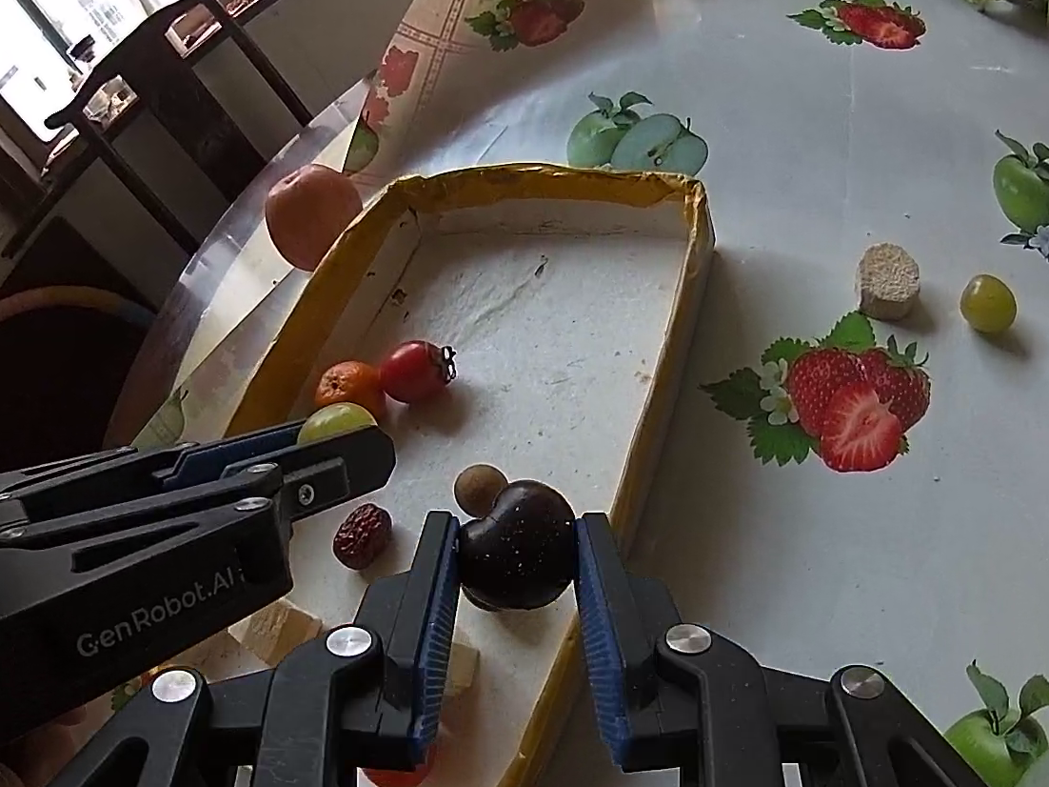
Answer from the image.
The red tomato at pixel column 414, row 370 — how wide is it in reality? In inches, please. Just the number. -> 1.4
depth check: the beige foam chunk at pixel column 885, row 275 vs the red tomato at pixel column 414, row 370, which is farther -> red tomato
